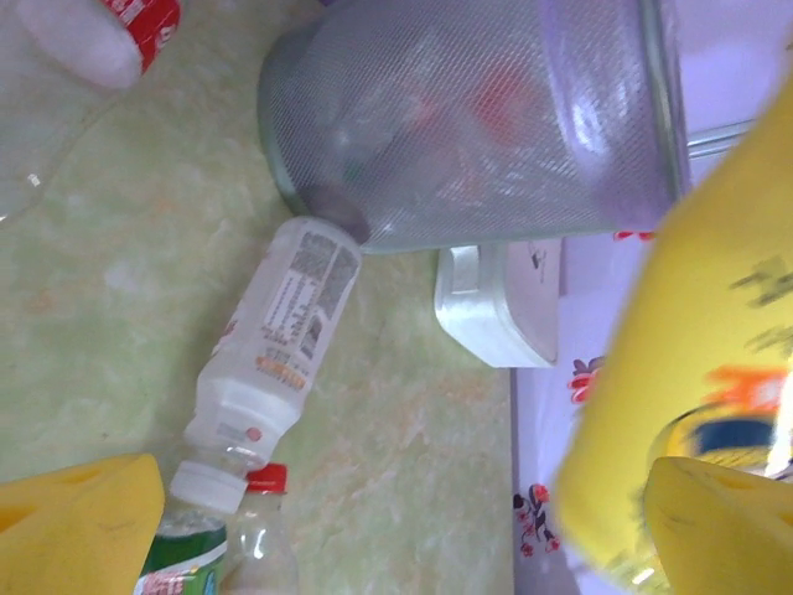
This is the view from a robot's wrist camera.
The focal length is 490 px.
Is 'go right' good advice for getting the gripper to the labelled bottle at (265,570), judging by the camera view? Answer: No.
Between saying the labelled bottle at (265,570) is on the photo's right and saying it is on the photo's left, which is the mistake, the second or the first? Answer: The first.
